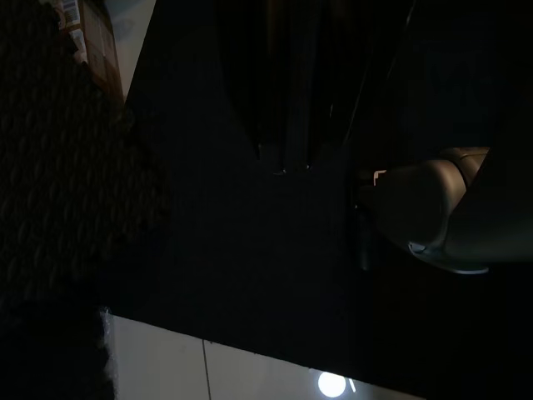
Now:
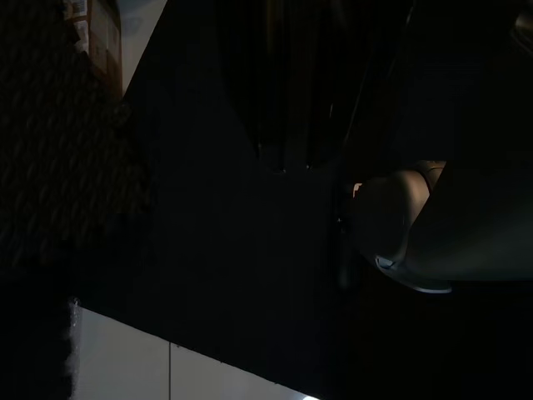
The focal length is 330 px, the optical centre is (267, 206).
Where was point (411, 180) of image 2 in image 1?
[443, 168]
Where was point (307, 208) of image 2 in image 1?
[322, 196]
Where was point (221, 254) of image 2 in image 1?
[243, 249]
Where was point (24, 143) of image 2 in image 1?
[42, 164]
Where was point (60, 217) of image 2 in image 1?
[85, 231]
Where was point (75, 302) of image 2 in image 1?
[106, 311]
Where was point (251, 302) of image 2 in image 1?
[277, 293]
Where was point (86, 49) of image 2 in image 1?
[85, 59]
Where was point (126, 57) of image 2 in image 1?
[122, 61]
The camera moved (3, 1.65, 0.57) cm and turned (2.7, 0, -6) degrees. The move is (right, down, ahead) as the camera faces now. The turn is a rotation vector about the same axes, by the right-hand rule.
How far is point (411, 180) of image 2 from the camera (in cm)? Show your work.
Same point in image 1: (443, 168)
Lens distortion: small
Without the rotation = (443, 168) rotated by (-2.7, 0, 6) degrees = (445, 202)
Disparity in x = 445 - 411 = 34 px
Pixels from centre = 445 - 267 = 178 px
Depth = (focal length · move right - pixels from centre · move ahead) / disparity = (330 · 3 - 178 · 0.57) / 34 = (990 - 101.46) / 34 = 888.54 / 34 = 26.1 cm
